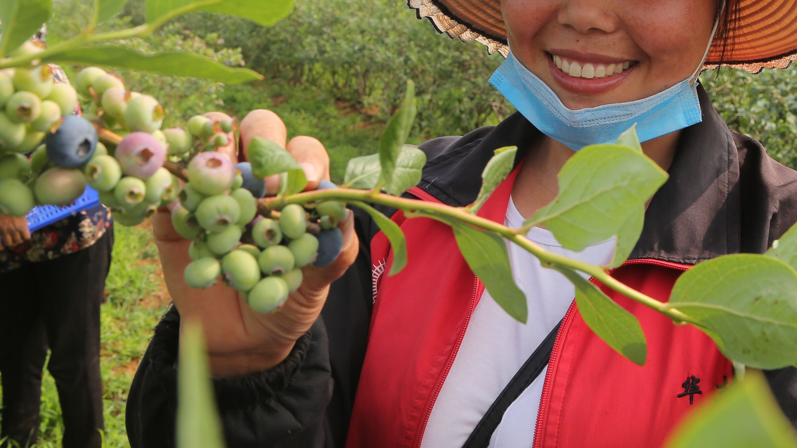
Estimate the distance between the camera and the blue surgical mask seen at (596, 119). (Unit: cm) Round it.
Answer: 71
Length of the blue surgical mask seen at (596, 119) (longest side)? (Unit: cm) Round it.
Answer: 16
